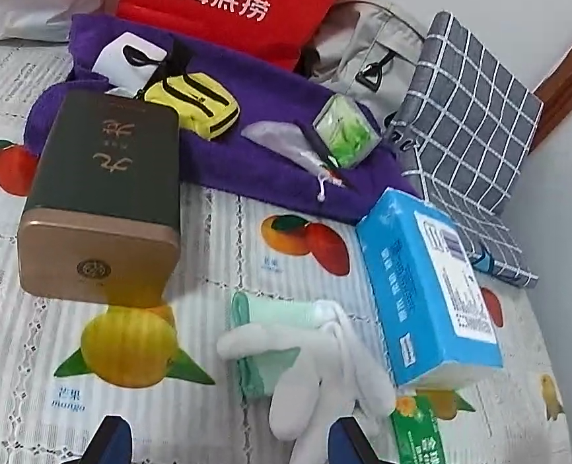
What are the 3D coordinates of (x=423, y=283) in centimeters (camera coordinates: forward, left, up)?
(28.3, -10.1, -3.4)

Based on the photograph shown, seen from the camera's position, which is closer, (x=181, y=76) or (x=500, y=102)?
(x=181, y=76)

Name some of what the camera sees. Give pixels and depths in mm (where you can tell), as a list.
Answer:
- purple towel (237,140)
- dark green box (105,193): 183 mm
- blue tissue pack (429,292): 279 mm
- mint-green folded cloth (276,311): 253 mm
- yellow pouch (194,104): 317 mm
- grey checked cloth (475,121): 502 mm

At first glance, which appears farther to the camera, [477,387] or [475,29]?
[475,29]

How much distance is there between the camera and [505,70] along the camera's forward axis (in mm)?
504

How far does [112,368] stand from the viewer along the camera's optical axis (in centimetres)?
18.8

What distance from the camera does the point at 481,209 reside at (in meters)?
0.582

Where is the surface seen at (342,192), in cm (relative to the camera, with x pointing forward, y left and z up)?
(34.5, -4.8, 3.5)

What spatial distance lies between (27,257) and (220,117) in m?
0.214

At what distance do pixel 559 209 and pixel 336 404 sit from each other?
26.02 inches

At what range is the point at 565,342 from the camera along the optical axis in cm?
56.5

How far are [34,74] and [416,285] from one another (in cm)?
38.3

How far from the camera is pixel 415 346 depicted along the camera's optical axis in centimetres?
27.3

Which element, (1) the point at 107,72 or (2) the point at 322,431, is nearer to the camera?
(2) the point at 322,431

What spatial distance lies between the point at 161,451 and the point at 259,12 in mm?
443

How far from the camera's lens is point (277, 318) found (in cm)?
24.8

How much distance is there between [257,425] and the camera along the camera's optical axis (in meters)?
0.209

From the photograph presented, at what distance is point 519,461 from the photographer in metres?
0.306
